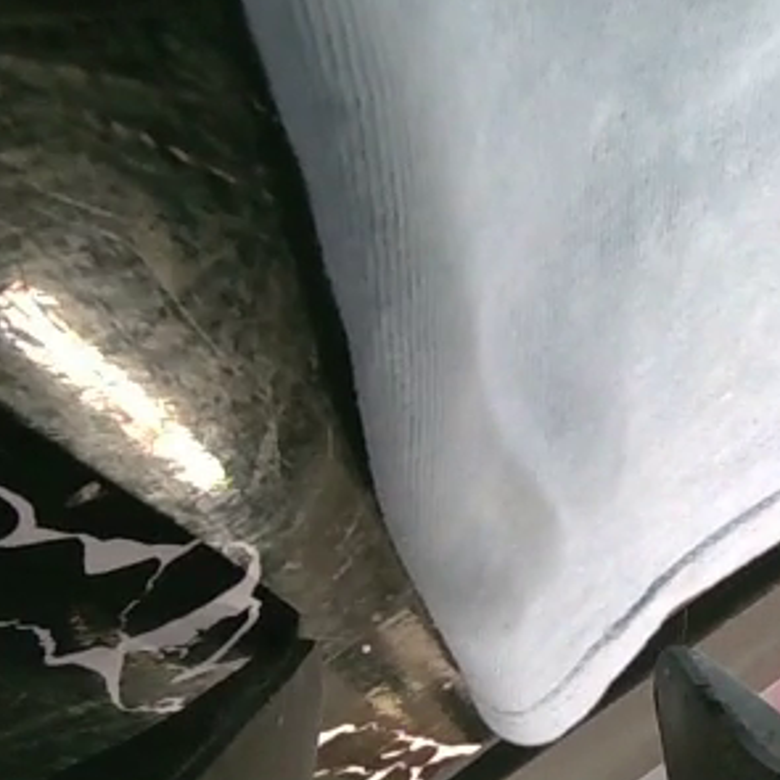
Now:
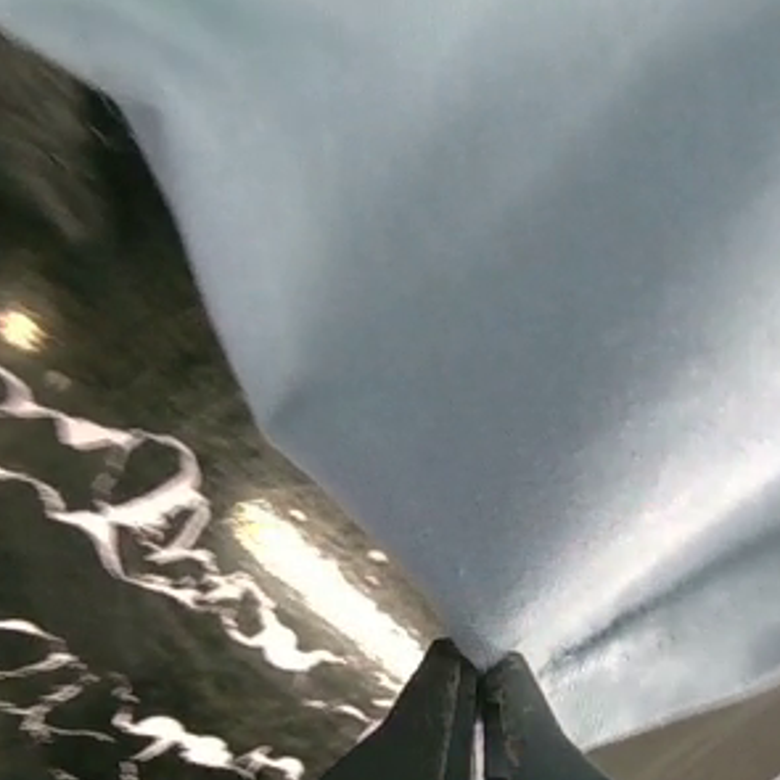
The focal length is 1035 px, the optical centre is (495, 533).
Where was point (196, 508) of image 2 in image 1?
[247, 614]
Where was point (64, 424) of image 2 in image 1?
[93, 549]
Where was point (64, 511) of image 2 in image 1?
[62, 653]
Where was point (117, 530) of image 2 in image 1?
[135, 659]
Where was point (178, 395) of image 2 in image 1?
[263, 487]
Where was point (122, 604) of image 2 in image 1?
[120, 735]
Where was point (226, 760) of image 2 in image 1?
out of view
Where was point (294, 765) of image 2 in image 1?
out of view
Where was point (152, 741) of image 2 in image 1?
out of view
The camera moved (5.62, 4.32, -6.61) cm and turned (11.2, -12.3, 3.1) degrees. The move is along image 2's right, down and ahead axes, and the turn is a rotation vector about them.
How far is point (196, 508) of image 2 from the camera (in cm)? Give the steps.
Same point in image 1: (247, 614)
Lens distortion: small
Corrected for the turn = (247, 614) rotated by (-11.2, 12.3, -3.1) degrees = (480, 826)
Shift in y = 826 − 508 = 318 px
Pixels from centre = 826 − 533 = 293 px
Depth = (focal length × move down − pixels from centre × move ahead) ÷ shift = (1035 × 4.32 − 293 × (-6.61)) ÷ 318 = (4471.2 − (-1936.73)) ÷ 318 = 6407.93 ÷ 318 = 20.2 cm
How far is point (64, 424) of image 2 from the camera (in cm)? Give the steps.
Same point in image 1: (93, 549)
Lens distortion: small
Corrected for the turn = (93, 549) rotated by (-11.2, 12.3, -3.1) degrees = (333, 764)
Shift in y = 764 − 424 = 340 px
Pixels from centre = 764 − 533 = 231 px
Depth = (focal length × move down − pixels from centre × move ahead) ÷ shift = (1035 × 4.32 − 231 × (-6.61)) ÷ 340 = (4471.2 − (-1526.91)) ÷ 340 = 5998.11 ÷ 340 = 17.6 cm
